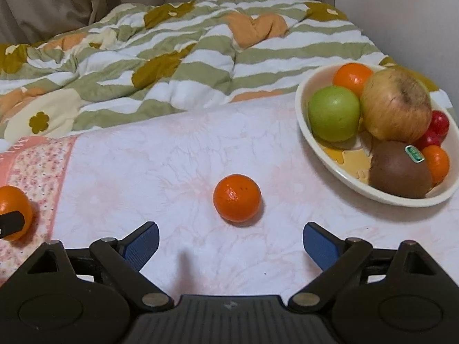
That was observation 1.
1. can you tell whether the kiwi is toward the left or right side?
right
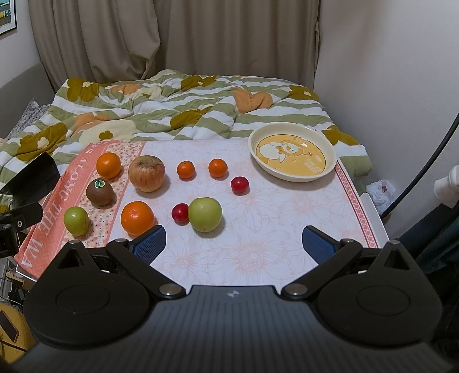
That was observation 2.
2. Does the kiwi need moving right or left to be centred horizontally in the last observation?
right
